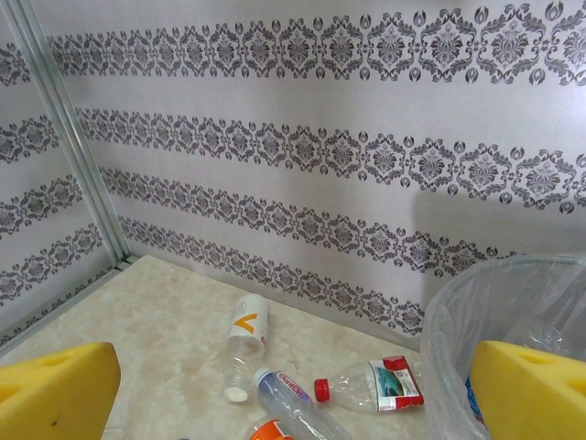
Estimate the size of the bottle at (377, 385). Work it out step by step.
Physical span ≈ 15.0 cm
Edge pixels: (315, 398), (413, 379)
Span in pixels = √((413 - 315)² + (398 - 379)²) = 100 px
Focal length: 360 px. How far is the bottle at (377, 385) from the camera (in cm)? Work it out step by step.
Distance = focal length · physical span / span in pixels = 360 · 15.0 / 100 = 54.0 cm
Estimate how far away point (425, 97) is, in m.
0.413
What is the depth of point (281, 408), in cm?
51.2
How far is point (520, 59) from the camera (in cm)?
35.0
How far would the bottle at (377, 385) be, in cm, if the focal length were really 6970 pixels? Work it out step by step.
Distance = focal length · physical span / span in pixels = 6970 · 15.0 / 100 = 1045.5 cm
